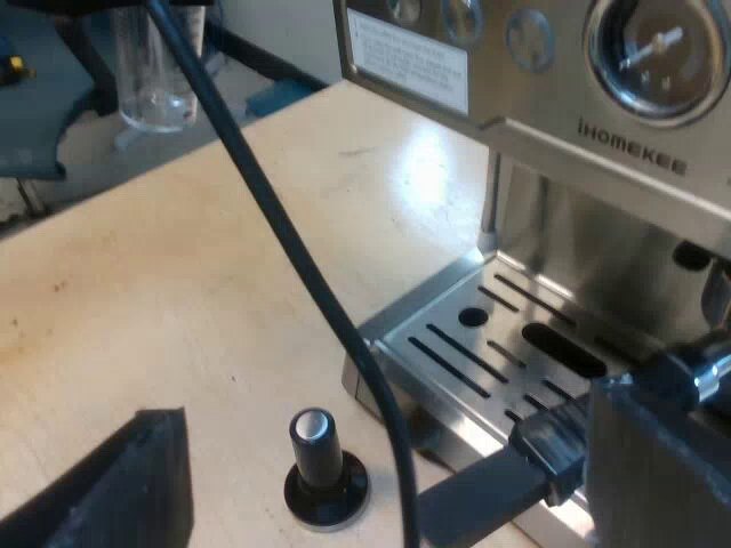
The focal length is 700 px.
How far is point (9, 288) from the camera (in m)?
0.58
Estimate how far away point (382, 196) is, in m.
0.63
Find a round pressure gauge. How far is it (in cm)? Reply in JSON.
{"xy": [657, 51], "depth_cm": 19.2}
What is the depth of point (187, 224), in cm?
62.7
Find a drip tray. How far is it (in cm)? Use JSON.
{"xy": [457, 341], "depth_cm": 42.3}
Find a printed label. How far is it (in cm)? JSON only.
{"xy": [408, 58], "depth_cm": 27.2}
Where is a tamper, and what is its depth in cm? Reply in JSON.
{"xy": [326, 461], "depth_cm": 37.9}
